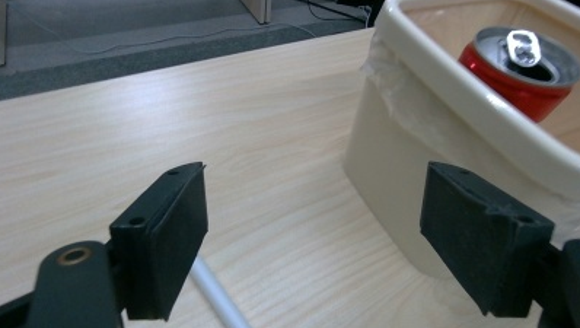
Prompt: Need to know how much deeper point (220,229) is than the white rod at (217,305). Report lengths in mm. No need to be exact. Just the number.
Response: 36

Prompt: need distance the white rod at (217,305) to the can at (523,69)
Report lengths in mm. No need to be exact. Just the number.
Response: 231

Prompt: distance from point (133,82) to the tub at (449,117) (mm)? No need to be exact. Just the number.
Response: 321

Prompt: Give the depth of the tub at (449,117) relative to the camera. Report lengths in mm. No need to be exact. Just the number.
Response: 166

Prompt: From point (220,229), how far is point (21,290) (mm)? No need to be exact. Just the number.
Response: 134

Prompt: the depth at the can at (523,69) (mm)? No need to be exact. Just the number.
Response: 163

